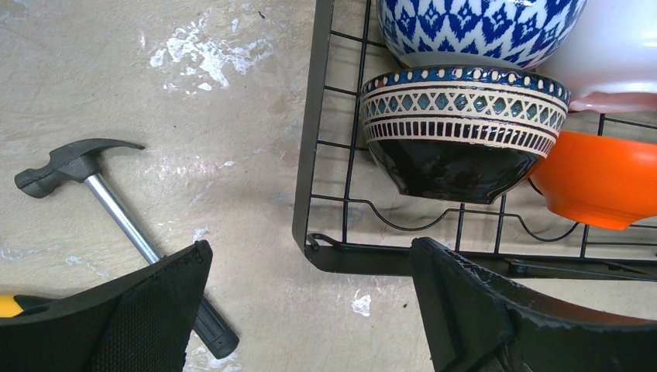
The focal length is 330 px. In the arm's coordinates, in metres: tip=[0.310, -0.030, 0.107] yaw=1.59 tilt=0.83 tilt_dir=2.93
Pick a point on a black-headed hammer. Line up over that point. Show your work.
Black-headed hammer: at (116, 209)
Spot straight below the gripper: (302, 232)
Offset right in the picture: about -0.107 m
Offset up in the picture: about 0.010 m
Picture right, in the arm's axes = (cos(yaw), sin(yaw)) = (cos(1.59), sin(1.59)) = (-0.019, 1.000)
Picture up, in the arm's axes = (-sin(yaw), cos(yaw)) = (-1.000, -0.019)
Move = offset right * picture right + offset up * picture up = -0.107 * (-0.019, 1.000) + 0.010 * (-1.000, -0.019) = (-0.008, -0.107) m
New position = tip + move = (0.310, -0.030) + (-0.008, -0.107) = (0.302, -0.137) m
Length of the move = sqrt((-0.008)^2 + (-0.107)^2) = 0.107 m
Lined up before the move (within 0.02 m)? 0.107 >= 0.02, so no
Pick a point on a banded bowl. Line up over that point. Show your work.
Banded bowl: at (463, 132)
Spot straight below the gripper: (302, 232)
Offset right in the picture: about 0.065 m
Offset up in the picture: about 0.051 m
Picture right, in the arm's axes = (cos(yaw), sin(yaw)) = (cos(1.59), sin(1.59)) = (-0.019, 1.000)
Picture up, in the arm's axes = (-sin(yaw), cos(yaw)) = (-1.000, -0.019)
Move = offset right * picture right + offset up * picture up = 0.065 * (-0.019, 1.000) + 0.051 * (-1.000, -0.019) = (-0.052, 0.064) m
New position = tip + move = (0.310, -0.030) + (-0.052, 0.064) = (0.258, 0.034) m
Length of the move = sqrt((-0.052)^2 + 0.064^2) = 0.082 m
Lined up before the move (within 0.02 m)? 0.082 >= 0.02, so no
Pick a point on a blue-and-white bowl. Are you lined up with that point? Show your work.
Blue-and-white bowl: at (472, 31)
Spot straight below the gripper: (302, 232)
Offset right in the picture: about 0.072 m
Offset up in the picture: about 0.098 m
Picture right, in the arm's axes = (cos(yaw), sin(yaw)) = (cos(1.59), sin(1.59)) = (-0.019, 1.000)
Picture up, in the arm's axes = (-sin(yaw), cos(yaw)) = (-1.000, -0.019)
Move = offset right * picture right + offset up * picture up = 0.072 * (-0.019, 1.000) + 0.098 * (-1.000, -0.019) = (-0.099, 0.070) m
New position = tip + move = (0.310, -0.030) + (-0.099, 0.070) = (0.211, 0.040) m
Length of the move = sqrt((-0.099)^2 + 0.070^2) = 0.121 m
Lined up (within 0.02 m)? 0.121 >= 0.02, so no
